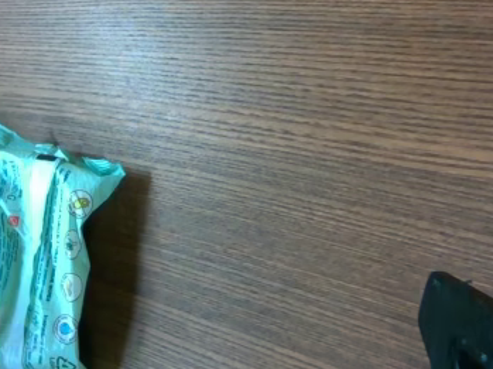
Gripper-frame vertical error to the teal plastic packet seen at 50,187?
down 4.2 cm
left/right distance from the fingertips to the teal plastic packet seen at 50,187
left 6.9 cm
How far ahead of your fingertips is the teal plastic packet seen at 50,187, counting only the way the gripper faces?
10.6 cm
